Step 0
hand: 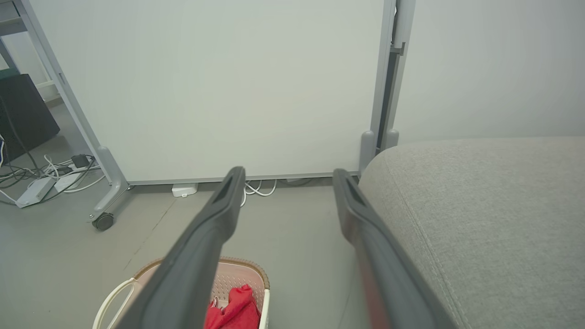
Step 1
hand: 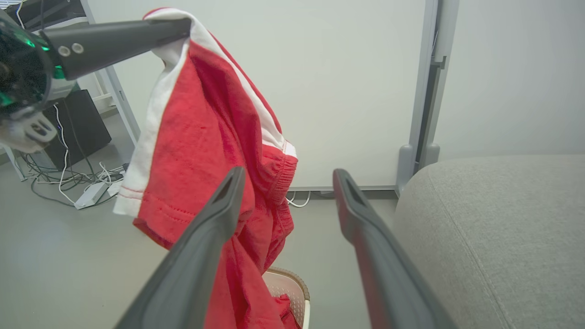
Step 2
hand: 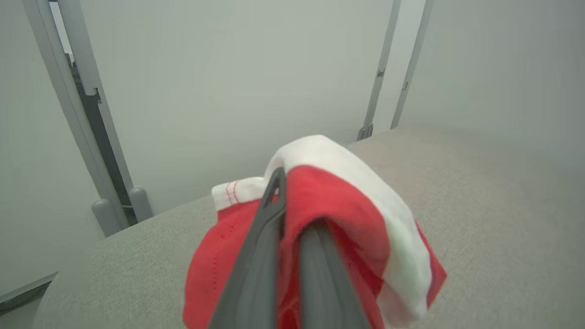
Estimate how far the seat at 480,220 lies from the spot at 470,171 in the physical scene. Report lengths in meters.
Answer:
0.185
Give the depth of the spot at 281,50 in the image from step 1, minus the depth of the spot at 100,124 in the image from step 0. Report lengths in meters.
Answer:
-0.114
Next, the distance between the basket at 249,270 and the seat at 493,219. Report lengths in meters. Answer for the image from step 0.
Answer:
0.413
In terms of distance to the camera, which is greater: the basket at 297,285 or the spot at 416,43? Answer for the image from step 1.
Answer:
spot at 416,43
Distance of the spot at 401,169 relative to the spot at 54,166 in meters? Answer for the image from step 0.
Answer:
1.603
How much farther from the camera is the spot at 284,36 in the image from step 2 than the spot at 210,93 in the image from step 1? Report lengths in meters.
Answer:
0.498
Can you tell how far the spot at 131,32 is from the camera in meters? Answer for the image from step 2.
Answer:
0.430
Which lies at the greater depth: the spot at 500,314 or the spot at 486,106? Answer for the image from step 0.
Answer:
spot at 486,106
